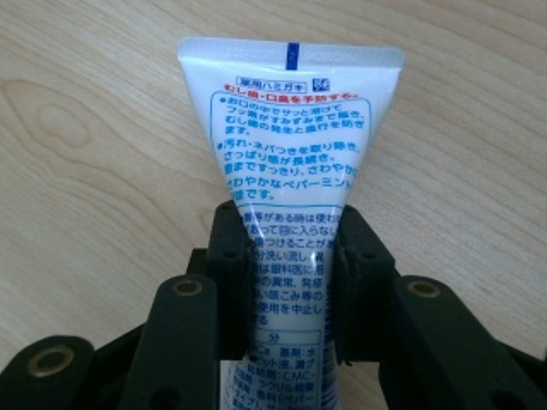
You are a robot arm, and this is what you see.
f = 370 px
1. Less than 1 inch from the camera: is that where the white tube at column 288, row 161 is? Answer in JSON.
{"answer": false}
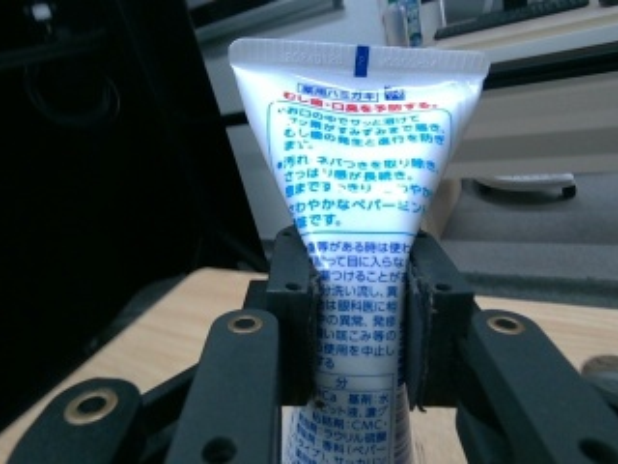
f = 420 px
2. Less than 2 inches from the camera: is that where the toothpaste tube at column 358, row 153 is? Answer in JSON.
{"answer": false}
